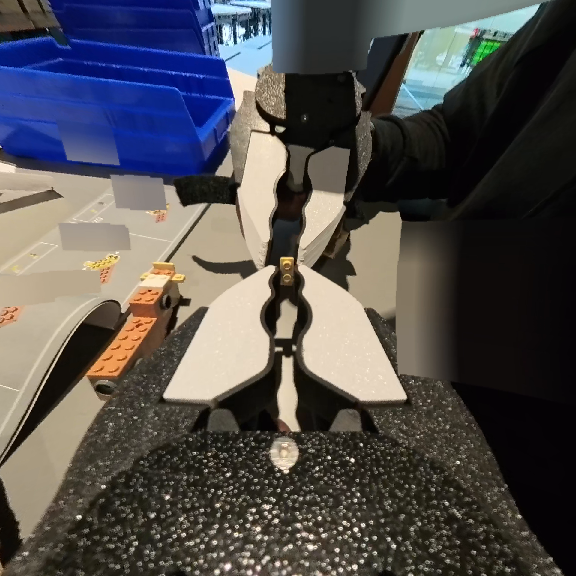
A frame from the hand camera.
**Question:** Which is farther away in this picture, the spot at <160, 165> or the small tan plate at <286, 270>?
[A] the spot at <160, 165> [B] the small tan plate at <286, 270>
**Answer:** A

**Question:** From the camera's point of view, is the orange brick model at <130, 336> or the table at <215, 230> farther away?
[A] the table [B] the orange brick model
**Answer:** A

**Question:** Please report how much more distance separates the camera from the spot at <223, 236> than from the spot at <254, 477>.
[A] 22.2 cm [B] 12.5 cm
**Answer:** A

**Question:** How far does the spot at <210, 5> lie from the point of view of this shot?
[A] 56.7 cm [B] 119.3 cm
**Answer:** A

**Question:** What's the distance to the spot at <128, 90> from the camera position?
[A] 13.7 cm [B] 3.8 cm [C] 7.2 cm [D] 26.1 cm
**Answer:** D

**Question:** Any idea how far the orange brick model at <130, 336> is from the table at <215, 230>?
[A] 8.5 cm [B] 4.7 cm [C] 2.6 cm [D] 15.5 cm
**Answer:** D

